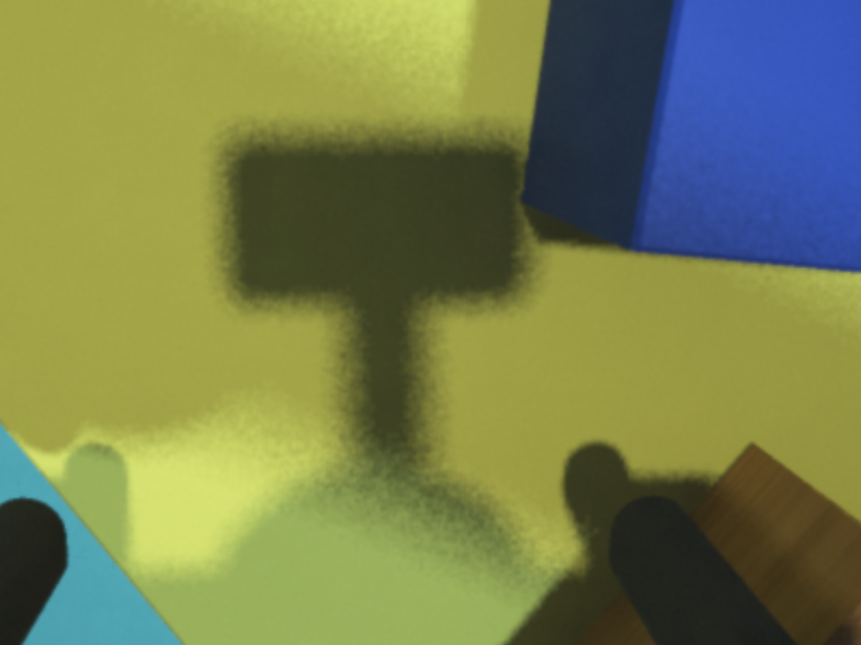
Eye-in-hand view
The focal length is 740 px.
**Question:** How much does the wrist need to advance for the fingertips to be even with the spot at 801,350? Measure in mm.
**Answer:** 36 millimetres.

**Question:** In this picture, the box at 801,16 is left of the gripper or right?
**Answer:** It's right for the box at 801,16.

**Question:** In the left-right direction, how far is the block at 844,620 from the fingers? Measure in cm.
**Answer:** Just about 8.1 centimetres right.

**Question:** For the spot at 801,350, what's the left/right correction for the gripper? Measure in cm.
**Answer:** Roughly 9.7 centimetres right for the spot at 801,350.

